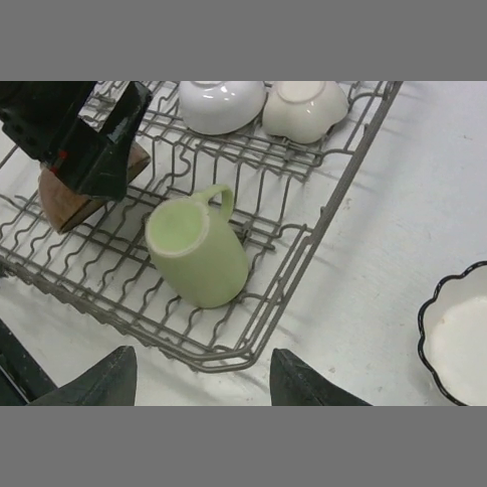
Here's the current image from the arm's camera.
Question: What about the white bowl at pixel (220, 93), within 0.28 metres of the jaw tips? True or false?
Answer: False.

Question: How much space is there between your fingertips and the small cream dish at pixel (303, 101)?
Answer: 0.420 metres.

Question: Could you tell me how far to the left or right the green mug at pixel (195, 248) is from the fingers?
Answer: Left by 0.009 metres.

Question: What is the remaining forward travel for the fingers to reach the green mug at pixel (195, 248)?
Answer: 0.181 metres.

